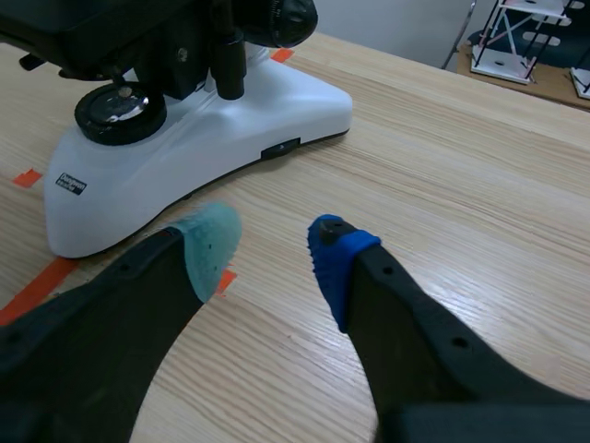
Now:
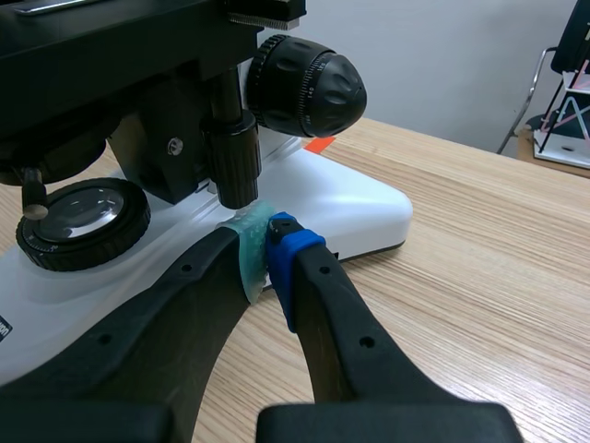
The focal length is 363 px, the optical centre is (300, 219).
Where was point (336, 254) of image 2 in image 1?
[297, 139]
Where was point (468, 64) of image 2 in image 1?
out of view
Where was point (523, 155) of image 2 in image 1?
[460, 69]
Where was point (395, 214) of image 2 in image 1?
[341, 108]
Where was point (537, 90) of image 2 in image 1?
[477, 6]
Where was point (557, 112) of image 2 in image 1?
[491, 28]
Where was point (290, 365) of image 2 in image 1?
[269, 211]
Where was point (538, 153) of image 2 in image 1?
[474, 67]
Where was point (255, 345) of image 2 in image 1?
[245, 202]
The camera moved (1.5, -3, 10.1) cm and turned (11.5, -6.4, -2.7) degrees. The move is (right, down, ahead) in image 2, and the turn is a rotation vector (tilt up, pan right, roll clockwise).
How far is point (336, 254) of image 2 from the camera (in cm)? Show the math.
In image 1: (297, 139)
Lens distortion: small
Without the rotation = (297, 139) rotated by (-11.5, 6.4, 2.7) degrees = (339, 214)
Parallax in y = 214 - 254 = -40 px
Pixels from centre = 214 - 219 = -5 px
Depth = (focal length * move down - pixels from centre * move ahead) / parallax = (363 * (-3) - (-5) * 10.1) / (-40) = (-1089 - (-50.5)) / (-40) = -1038.5 / (-40) = 26.0 cm
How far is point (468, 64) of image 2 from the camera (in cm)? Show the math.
In image 1: out of view, so can't triangulate
Depth ~ 106.3 cm
